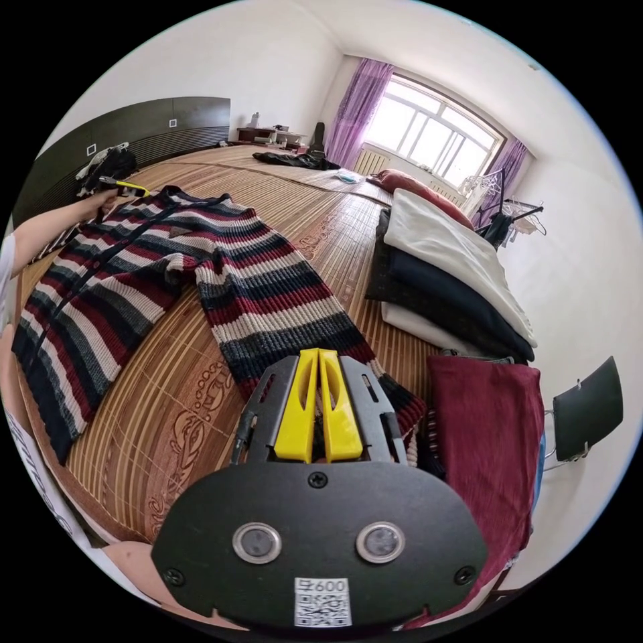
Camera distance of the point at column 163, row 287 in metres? 0.236
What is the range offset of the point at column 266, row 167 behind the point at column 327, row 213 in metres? 0.249
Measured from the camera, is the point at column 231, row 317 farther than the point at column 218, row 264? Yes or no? No.
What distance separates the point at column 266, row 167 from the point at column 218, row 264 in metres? 0.882
